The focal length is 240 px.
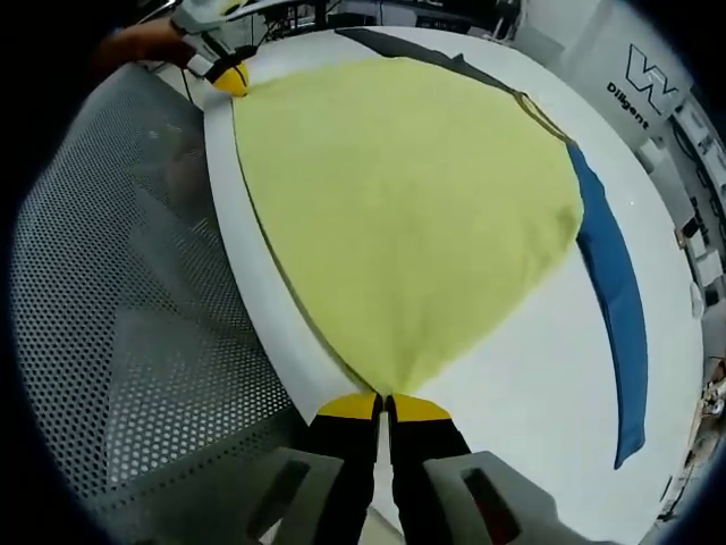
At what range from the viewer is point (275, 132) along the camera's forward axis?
0.174 metres

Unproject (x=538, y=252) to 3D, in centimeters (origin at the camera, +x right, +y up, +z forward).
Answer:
(12.6, 2.5, 15.6)

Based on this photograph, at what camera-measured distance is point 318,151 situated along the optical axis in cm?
16.8

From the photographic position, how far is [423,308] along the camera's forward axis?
5.41 inches

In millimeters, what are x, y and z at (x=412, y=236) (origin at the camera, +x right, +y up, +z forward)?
(22, 31, 151)

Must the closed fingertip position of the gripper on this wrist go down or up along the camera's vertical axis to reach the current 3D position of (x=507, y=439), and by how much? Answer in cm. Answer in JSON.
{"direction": "down", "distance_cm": 4.7}

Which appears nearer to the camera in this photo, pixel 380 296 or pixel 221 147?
pixel 380 296

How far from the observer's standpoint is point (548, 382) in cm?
13.0

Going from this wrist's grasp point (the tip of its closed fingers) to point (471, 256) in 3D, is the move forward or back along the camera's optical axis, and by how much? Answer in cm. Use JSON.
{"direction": "forward", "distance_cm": 2.3}

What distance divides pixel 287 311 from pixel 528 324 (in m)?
0.156

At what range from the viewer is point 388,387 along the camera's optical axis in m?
0.123

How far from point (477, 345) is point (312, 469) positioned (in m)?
0.116

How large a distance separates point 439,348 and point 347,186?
0.402 feet

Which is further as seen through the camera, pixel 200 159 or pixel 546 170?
pixel 546 170

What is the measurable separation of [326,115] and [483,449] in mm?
299

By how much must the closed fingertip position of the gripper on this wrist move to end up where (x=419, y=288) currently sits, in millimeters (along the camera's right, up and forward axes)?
(13, 53, 13)

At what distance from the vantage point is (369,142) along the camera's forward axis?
0.175 metres

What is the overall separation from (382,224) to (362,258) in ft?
0.090

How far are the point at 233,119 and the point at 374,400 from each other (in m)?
0.298

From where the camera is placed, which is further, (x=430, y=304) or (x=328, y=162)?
(x=328, y=162)

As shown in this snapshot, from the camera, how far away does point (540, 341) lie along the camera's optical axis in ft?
0.453

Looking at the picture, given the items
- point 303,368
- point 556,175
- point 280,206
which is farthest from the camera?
point 556,175

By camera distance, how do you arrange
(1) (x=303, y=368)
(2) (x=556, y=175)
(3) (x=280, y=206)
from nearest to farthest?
(1) (x=303, y=368), (3) (x=280, y=206), (2) (x=556, y=175)

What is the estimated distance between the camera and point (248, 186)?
15.4 cm

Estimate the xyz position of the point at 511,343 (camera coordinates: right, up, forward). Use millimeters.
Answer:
(87, -38, 136)

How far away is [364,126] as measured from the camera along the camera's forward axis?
0.182 m

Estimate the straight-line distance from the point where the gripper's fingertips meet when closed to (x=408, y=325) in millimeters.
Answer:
34
